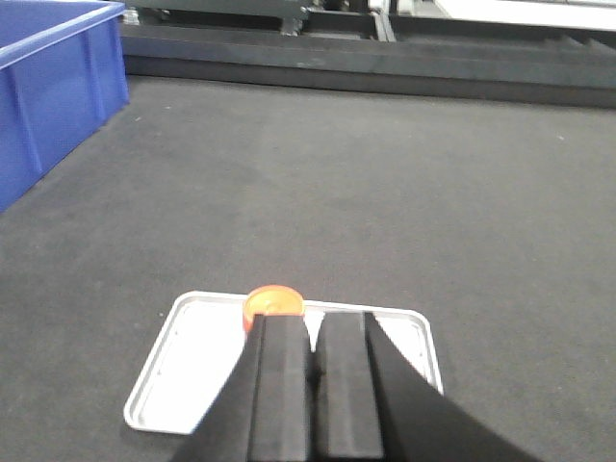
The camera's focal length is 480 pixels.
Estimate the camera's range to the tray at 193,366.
Looks like 380 mm.
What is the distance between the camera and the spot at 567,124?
It's about 887 mm away.
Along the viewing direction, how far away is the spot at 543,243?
Close to 560 mm.
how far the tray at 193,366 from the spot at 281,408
My estimate is 326 mm.
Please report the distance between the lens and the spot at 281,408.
79 mm or so.
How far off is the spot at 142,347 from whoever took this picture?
Depth: 395 mm.
